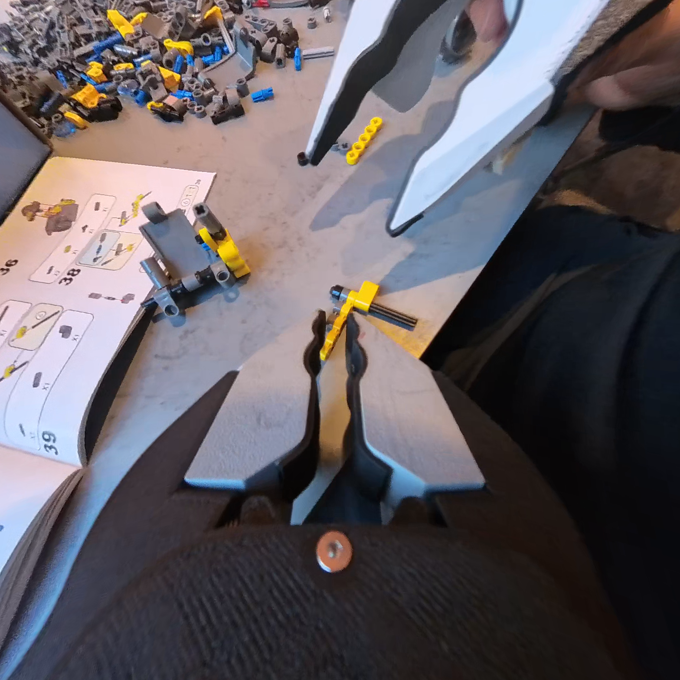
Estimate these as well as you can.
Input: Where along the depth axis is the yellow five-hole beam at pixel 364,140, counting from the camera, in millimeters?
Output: approximately 196 mm
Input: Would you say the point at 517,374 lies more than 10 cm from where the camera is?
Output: yes
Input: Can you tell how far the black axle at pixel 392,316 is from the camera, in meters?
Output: approximately 0.151 m
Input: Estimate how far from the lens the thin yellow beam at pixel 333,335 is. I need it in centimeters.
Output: approximately 14.8 cm
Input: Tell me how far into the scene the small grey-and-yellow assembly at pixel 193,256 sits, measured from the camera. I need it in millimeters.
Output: approximately 168 mm
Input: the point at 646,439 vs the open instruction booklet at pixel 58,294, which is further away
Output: the open instruction booklet at pixel 58,294
